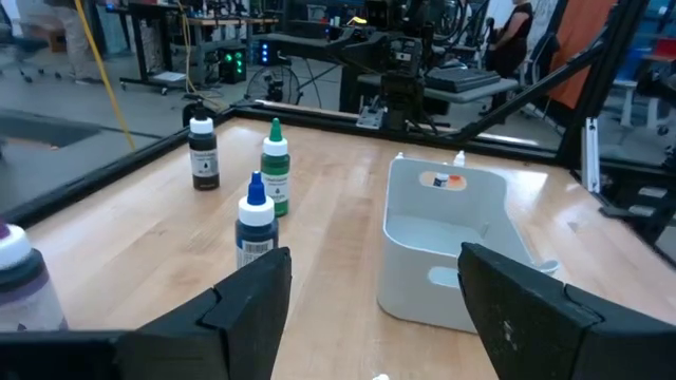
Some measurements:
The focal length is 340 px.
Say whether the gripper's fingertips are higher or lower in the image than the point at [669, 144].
The gripper's fingertips are lower in the image.

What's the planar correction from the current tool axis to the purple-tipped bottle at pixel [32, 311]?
Move 0.210 m to the left and 0.091 m down.

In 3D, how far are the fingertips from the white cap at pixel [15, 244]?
The fingertips are 0.226 m from the white cap at pixel [15, 244].

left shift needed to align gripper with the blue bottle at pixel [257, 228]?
yes

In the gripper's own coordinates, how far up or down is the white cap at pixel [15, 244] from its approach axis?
The gripper's vertical error to the white cap at pixel [15, 244], expressed in its own frame, is 0.043 m down.

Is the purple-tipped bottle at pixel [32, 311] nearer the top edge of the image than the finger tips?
No.

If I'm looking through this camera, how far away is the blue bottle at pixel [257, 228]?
I'd estimate 0.265 m.

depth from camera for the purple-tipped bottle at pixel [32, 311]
It's 0.219 m away.

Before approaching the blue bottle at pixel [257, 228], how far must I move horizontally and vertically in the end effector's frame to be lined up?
To center the blue bottle at pixel [257, 228] on the tool axis, the gripper moves 0.075 m to the left and 0.061 m down.

